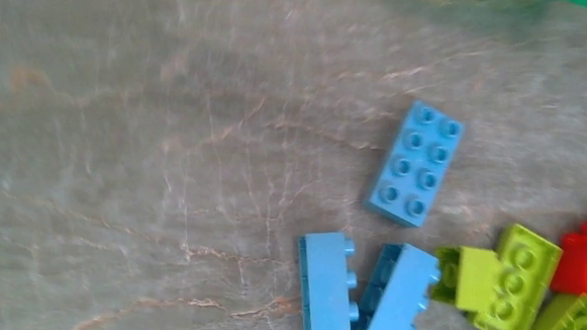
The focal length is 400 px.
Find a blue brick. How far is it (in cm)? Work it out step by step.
Pixel: (402, 193)
Edges: (390, 218), (441, 113)
Apparent size = √((441 − 390)² + (218 − 113)²) = 117 px
Actual size ≈ 6.5 cm
Distance from the camera = focal length × actual size ÷ apparent size = 400 × 6.5 ÷ 117 = 22.2 cm
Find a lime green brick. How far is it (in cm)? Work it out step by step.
Pixel: (470, 269)
Edges: (462, 309), (469, 247)
Apparent size = √((469 − 462)² + (309 − 247)²) = 62 px
Actual size ≈ 3.2 cm
Distance from the camera = focal length × actual size ÷ apparent size = 400 × 3.2 ÷ 62 = 20.6 cm
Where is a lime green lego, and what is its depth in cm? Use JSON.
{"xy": [579, 329], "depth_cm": 22.5}
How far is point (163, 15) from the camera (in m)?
0.220
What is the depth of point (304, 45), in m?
0.232
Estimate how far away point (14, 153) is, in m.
0.202
